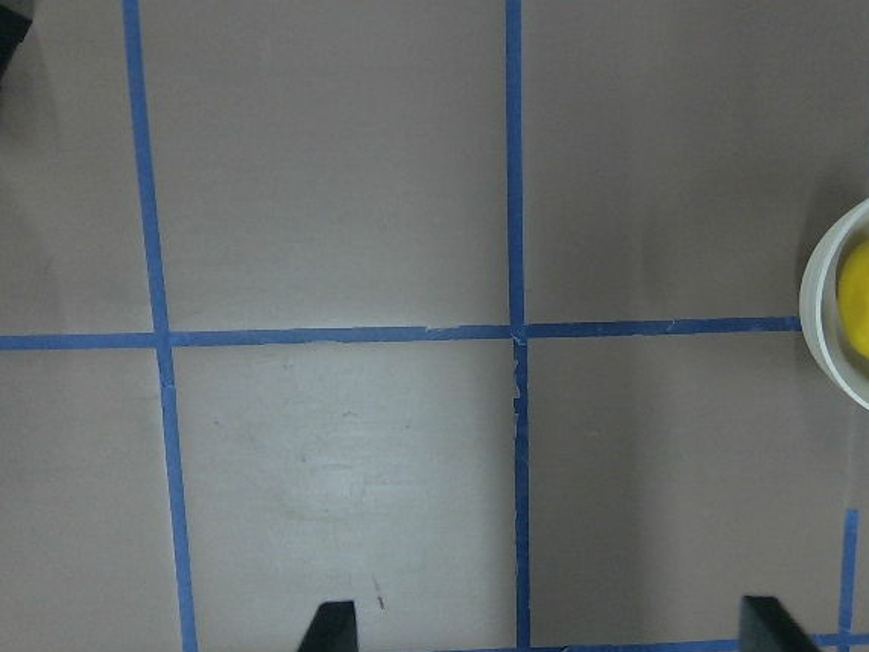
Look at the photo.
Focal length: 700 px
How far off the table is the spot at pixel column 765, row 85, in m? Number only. 0.000
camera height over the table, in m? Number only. 0.479
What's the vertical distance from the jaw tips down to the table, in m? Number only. 0.331
